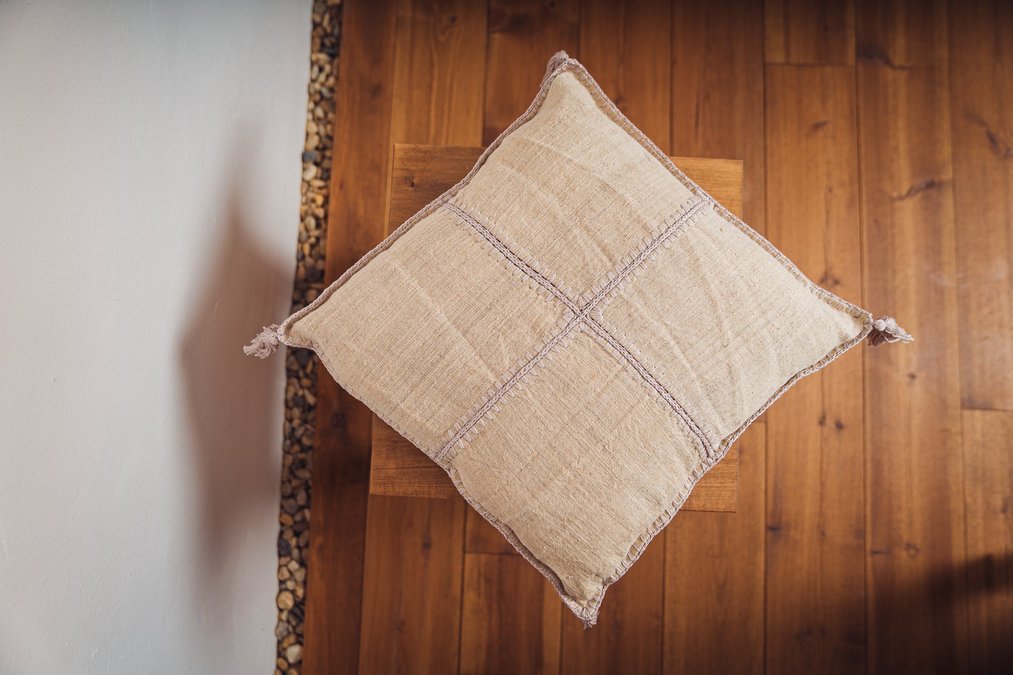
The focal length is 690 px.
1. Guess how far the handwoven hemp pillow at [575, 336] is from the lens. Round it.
about 29 in
